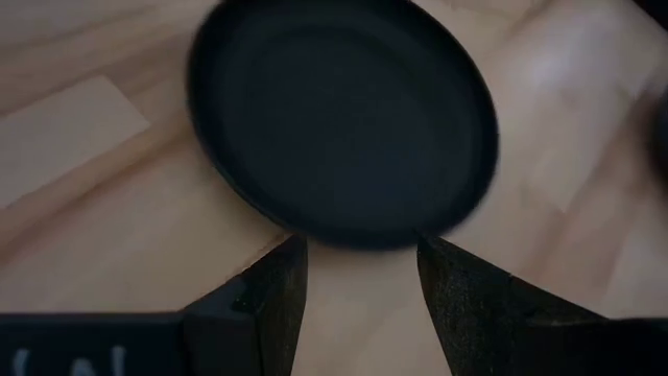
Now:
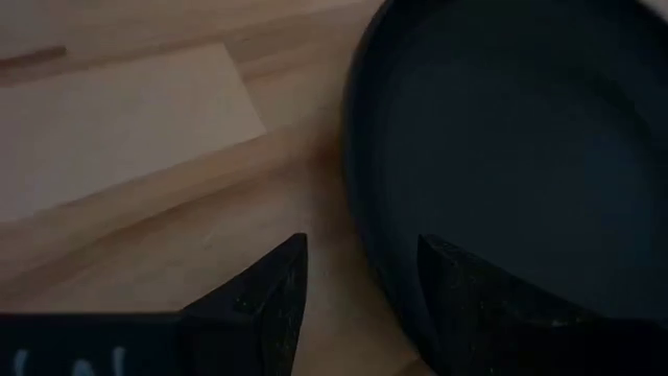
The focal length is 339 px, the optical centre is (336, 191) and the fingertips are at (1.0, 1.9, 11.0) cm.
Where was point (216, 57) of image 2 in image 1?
[101, 85]
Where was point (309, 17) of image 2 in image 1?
[165, 42]
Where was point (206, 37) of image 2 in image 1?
[88, 72]
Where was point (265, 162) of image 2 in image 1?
[155, 143]
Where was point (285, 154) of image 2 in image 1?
[169, 135]
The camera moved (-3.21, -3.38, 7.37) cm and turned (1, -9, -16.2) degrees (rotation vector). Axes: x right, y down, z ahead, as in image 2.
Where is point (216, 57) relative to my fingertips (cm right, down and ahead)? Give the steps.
Match in image 1: (101, 85)
Lens distortion: small
With the camera's turn undone = (101, 85) rotated by (-1, 9, 16.2) degrees = (207, 51)
Parallax in x = 207 - 216 = -9 px, too small to triangulate
Depth ≈ 12.4 cm
Right of the camera = (x - centre x) × depth / focal length = (216 - 336) × 12.4 / 339 = -4.4 cm
Down from the camera = (y - centre y) × depth / focal length = (57 - 191) × 12.4 / 339 = -4.9 cm
Offset = (right, down, depth) - fingertips = (-4.4, -4.9, 12.4) - (1.0, 1.9, 11.0) = (-5.4, -6.8, 1.4) cm
If I closed now, would that point be between the fingertips? no
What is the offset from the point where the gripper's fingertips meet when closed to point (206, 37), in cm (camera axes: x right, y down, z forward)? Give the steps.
Match in image 1: (88, 72)
Lens distortion: small
With the camera's turn undone = (88, 72) rotated by (-1, 9, 16.2) degrees = (199, 37)
Parallax in x = 199 - 206 = -7 px, too small to triangulate
Depth ≈ 12.5 cm
Right of the camera = (x - centre x) × depth / focal length = (206 - 336) × 12.5 / 339 = -4.8 cm
Down from the camera = (y - centre y) × depth / focal length = (37 - 191) × 12.5 / 339 = -5.7 cm
Offset = (right, down, depth) - fingertips = (-4.8, -5.7, 12.5) - (1.0, 1.9, 11.0) = (-5.8, -7.6, 1.5) cm
If I closed now, would that point be between the fingertips? no
